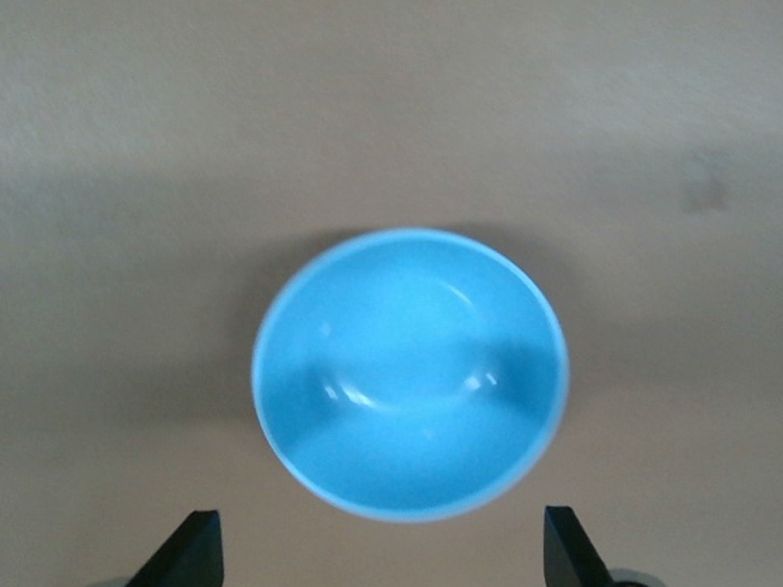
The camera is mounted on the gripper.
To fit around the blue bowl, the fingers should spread 132 millimetres.
